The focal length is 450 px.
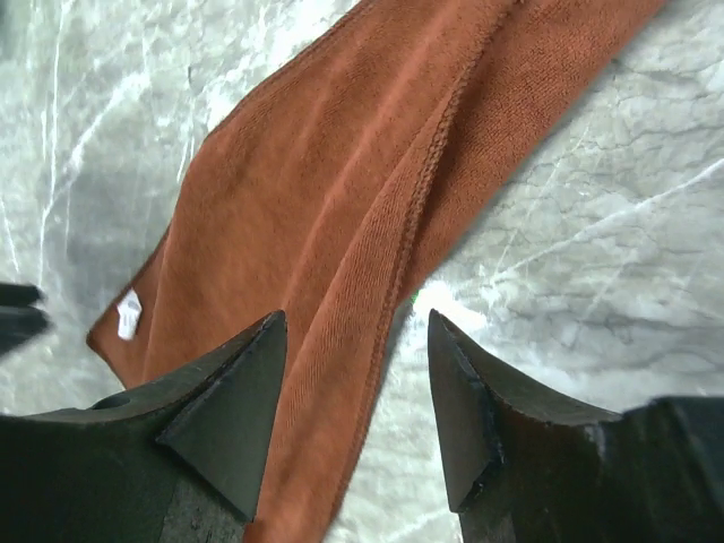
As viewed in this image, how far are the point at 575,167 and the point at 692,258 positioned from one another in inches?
2.13

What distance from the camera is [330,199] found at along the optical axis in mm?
221

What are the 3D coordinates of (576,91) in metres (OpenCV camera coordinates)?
(0.075, -0.065, 0.160)

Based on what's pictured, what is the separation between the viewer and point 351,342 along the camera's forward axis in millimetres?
216

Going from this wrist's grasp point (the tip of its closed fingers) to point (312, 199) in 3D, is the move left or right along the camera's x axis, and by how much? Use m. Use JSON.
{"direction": "left", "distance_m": 0.025}

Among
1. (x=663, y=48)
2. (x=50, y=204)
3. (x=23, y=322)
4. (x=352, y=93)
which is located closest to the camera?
(x=663, y=48)

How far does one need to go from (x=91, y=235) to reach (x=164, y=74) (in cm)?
13.5

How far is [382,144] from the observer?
205mm

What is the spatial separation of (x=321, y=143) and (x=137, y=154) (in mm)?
140

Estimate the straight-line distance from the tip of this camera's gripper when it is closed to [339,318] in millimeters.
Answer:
61

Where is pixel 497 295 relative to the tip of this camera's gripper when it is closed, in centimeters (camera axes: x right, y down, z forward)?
(6.1, -0.7, 4.8)

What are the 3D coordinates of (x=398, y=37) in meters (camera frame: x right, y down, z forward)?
(0.012, -0.102, 0.195)

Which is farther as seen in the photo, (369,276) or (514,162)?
(369,276)

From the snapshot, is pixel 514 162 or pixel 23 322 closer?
pixel 514 162

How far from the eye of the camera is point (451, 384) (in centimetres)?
10.2

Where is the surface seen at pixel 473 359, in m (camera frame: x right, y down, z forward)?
(0.024, 0.021, 0.102)

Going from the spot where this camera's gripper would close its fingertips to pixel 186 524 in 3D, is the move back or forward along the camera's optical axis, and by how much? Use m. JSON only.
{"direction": "back", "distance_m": 0.074}

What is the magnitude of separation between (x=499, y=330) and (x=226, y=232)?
16.0 cm

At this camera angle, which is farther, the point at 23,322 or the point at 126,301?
the point at 126,301

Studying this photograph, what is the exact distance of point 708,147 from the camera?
15.5 centimetres

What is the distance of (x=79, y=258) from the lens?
1.079 feet

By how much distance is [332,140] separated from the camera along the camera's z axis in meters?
0.218

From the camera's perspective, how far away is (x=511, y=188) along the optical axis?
187 mm

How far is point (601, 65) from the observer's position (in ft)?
0.510

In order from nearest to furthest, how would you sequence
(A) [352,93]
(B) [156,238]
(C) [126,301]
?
(A) [352,93] → (B) [156,238] → (C) [126,301]

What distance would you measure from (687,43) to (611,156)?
4.3 cm

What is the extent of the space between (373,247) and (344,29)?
103mm
